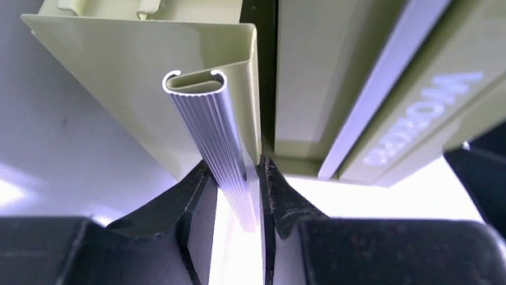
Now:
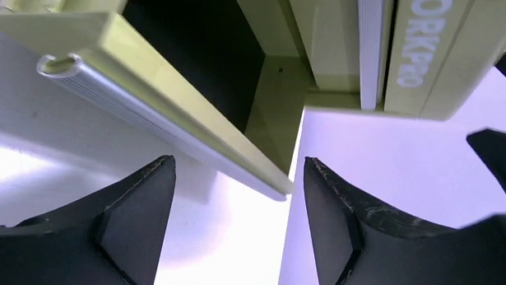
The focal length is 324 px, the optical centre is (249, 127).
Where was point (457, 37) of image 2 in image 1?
[433, 133]
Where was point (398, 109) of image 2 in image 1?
[354, 178]
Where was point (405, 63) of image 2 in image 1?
[378, 146]
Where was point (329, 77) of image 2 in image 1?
[290, 143]
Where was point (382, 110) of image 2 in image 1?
[337, 178]
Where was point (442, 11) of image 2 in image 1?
[432, 114]
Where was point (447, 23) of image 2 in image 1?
[431, 123]
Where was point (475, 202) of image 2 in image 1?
hidden
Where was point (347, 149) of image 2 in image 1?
hidden
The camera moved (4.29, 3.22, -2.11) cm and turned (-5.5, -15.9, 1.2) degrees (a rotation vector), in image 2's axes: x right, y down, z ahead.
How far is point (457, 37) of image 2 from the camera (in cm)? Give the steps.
In image 1: (433, 133)
Lens distortion: small
With the camera's turn undone = (433, 133) rotated by (5.5, 15.9, -1.2) degrees = (580, 93)
Disparity in x = 580 - 457 = 123 px
Pixels from centre = 580 - 249 = 331 px
Depth = (focal length * move right - pixels from centre * move ahead) / disparity = (324 * 4.29 - 331 * (-2.11)) / 123 = (1389.96 - (-698.41)) / 123 = 2088.37 / 123 = 17.0 cm
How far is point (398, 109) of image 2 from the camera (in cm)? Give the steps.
In image 1: (354, 178)
Lens distortion: small
With the camera's turn undone = (354, 178) rotated by (5.5, 15.9, -1.2) degrees = (465, 148)
Disparity in x = 465 - 398 = 67 px
Pixels from centre = 465 - 249 = 216 px
Depth = (focal length * move right - pixels from centre * move ahead) / disparity = (324 * 4.29 - 216 * (-2.11)) / 67 = (1389.96 - (-455.76)) / 67 = 1845.72 / 67 = 27.5 cm
